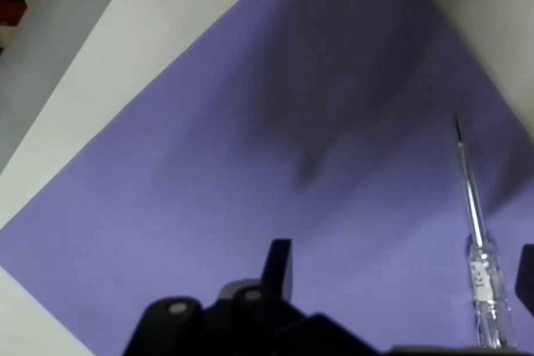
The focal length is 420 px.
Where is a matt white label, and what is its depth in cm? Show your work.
Pixel: (480, 276)
Opposite edges: (478, 261), (484, 301)
Apparent span = √((484 − 478)² + (301 − 261)²) = 40 px
Physical span ≈ 2.1 cm
Depth = focal length × physical span ÷ apparent span = 420 × 2.1 ÷ 40 = 22.1 cm
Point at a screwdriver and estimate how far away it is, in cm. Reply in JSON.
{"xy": [496, 337], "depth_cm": 21.9}
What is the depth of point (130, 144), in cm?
20.6
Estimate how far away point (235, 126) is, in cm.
19.9
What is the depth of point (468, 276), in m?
0.212
